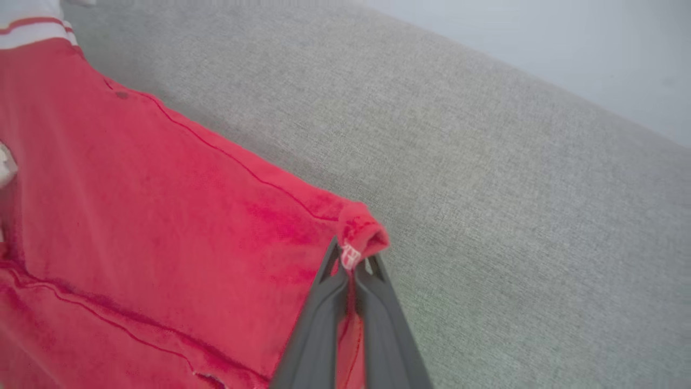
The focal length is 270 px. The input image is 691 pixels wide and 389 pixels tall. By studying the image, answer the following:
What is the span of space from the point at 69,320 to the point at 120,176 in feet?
0.30

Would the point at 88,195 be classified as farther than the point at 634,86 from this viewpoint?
No

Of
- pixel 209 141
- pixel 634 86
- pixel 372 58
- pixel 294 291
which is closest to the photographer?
pixel 294 291

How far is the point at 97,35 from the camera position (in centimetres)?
25.1

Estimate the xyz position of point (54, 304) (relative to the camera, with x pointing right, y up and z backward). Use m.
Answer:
(-0.178, -0.068, -0.155)

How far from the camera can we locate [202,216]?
170 mm

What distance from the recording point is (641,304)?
165 mm

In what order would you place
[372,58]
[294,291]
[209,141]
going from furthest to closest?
[372,58]
[209,141]
[294,291]

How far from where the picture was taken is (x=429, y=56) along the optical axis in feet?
0.78

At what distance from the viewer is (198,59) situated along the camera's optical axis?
0.23 meters

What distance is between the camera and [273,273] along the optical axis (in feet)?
0.50

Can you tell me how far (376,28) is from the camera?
0.25 meters

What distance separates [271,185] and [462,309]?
0.14 metres

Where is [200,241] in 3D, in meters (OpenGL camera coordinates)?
(-0.090, -0.029, -0.166)

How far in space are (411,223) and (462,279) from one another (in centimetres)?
4.7

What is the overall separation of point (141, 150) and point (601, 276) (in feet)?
1.06

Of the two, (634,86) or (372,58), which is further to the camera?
(634,86)

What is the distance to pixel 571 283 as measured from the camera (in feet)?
0.55

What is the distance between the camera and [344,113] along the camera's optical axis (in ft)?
0.68

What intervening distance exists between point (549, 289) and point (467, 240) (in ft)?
0.19

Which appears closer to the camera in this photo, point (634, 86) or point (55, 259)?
point (55, 259)

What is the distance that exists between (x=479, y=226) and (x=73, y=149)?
287 millimetres

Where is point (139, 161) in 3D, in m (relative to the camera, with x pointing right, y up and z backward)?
(-0.141, 0.023, -0.180)
